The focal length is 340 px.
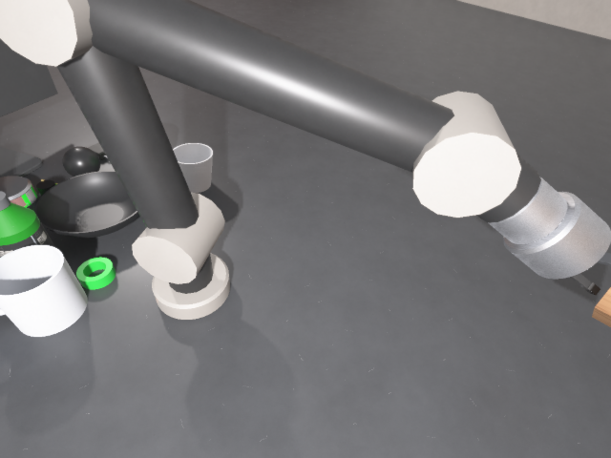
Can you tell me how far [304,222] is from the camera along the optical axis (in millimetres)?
678

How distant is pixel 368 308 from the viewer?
1.769 ft

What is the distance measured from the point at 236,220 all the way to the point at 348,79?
43.2cm

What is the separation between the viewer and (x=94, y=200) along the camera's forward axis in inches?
26.30

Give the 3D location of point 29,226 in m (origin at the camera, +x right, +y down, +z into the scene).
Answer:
(-0.387, -0.003, 0.479)

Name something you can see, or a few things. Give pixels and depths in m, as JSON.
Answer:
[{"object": "cup", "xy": [196, 171], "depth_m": 0.678}, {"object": "ball", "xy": [80, 161], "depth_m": 0.683}, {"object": "bowl", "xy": [87, 206], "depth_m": 0.657}]

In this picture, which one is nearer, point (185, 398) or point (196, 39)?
point (196, 39)

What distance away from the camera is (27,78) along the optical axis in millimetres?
745

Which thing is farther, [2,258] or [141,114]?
[2,258]

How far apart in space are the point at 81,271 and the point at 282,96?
441mm

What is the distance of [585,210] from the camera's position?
0.32m

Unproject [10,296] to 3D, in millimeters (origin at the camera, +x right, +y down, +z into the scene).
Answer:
(-350, 80, 405)

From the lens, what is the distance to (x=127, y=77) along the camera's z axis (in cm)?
31.5

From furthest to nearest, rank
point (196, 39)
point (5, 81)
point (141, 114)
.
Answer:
point (5, 81) → point (141, 114) → point (196, 39)

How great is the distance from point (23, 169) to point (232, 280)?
21.34 inches

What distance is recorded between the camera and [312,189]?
2.505ft

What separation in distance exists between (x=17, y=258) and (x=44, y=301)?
8.5 cm

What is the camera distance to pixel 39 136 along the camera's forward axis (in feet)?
2.74
